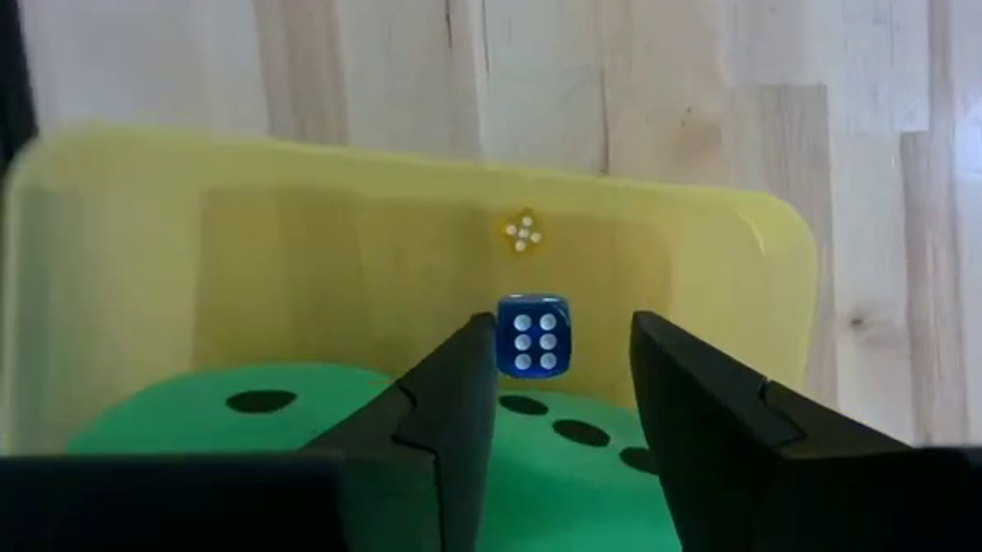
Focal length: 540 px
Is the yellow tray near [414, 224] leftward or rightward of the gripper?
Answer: left
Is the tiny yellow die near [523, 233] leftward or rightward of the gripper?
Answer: left
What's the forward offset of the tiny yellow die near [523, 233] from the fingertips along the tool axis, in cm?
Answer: 8.7 cm
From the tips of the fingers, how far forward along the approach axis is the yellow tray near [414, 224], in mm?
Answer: 84 mm
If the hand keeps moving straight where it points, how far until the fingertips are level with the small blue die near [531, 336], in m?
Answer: 0.016 m
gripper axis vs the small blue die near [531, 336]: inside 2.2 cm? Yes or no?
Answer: yes
